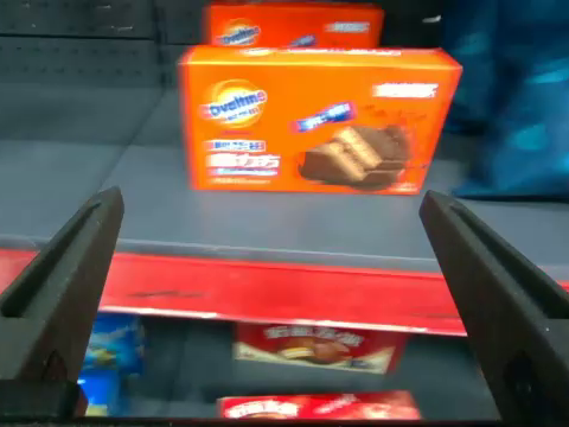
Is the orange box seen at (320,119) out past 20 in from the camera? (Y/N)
N
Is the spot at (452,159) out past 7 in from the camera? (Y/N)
Y
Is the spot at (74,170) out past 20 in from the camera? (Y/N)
N
